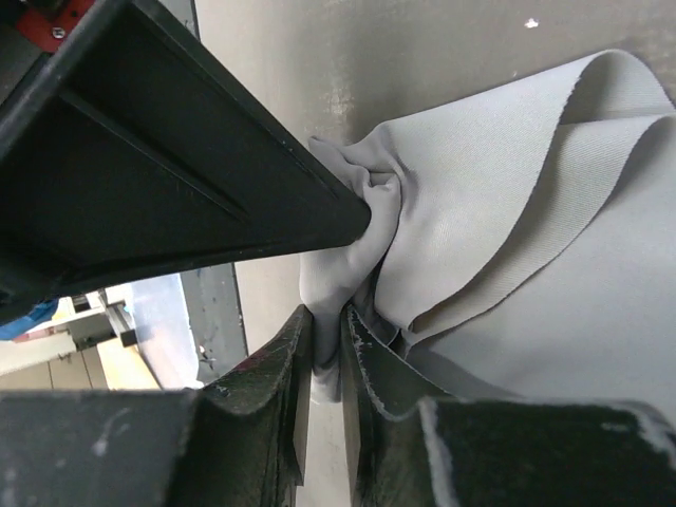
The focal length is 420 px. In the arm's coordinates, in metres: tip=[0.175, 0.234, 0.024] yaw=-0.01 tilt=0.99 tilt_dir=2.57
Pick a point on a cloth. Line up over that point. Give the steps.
Cloth: pixel (528, 211)
Spot straight below the gripper: (357, 301)
Error right in the picture ≈ 0.058 m
Error up in the picture ≈ 0.051 m
Picture right, in the arm's axes = (cos(yaw), sin(yaw)) = (cos(-0.01), sin(-0.01)) = (1.000, -0.010)
Picture up, in the arm's axes = (-sin(yaw), cos(yaw)) = (0.010, 1.000)
Move = error right × picture right + error up × picture up = 0.058 × (1.000, -0.010) + 0.051 × (0.010, 1.000) = (0.059, 0.050) m
New position = tip + move = (0.175, 0.234) + (0.059, 0.050) = (0.234, 0.284) m
Length of the move = √(0.059² + 0.050²) = 0.077 m
Lined up already (within 0.02 m)? 0.077 ≥ 0.02, so no
